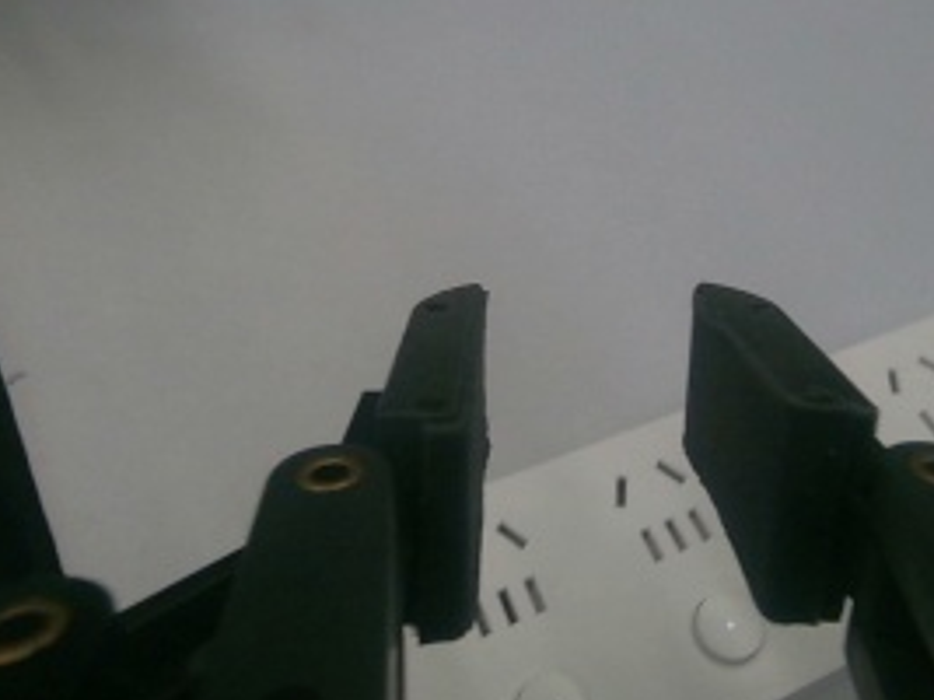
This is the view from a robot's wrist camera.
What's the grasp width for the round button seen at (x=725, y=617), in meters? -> approximately 0.015 m
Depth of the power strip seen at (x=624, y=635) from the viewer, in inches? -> approximately 6.3 in
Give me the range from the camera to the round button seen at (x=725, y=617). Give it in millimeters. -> approximately 163 mm
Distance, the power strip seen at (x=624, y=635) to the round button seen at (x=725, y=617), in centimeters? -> approximately 2.2 cm
